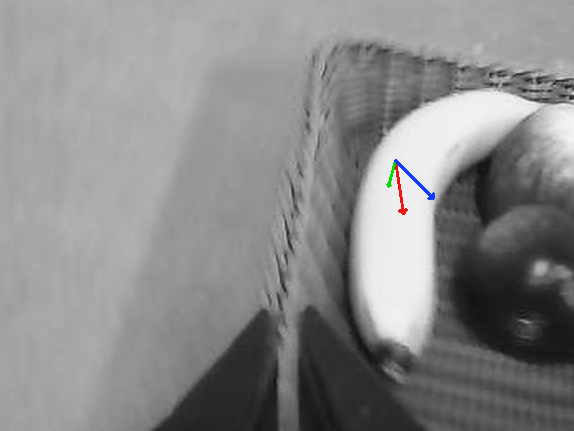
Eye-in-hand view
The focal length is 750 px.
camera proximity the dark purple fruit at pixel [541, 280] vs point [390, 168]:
The dark purple fruit at pixel [541, 280].
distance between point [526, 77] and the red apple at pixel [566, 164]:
91 mm.
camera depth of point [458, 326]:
347 mm.
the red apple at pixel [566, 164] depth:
347 mm.
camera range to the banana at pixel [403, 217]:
335 mm.
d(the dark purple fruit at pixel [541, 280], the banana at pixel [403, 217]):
63 mm.
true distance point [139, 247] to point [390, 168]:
126 mm.
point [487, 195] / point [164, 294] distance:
169 mm.
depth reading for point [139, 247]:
366 mm.
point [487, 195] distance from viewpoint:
385 mm.
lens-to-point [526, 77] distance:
420 mm.
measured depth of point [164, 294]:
348 mm.
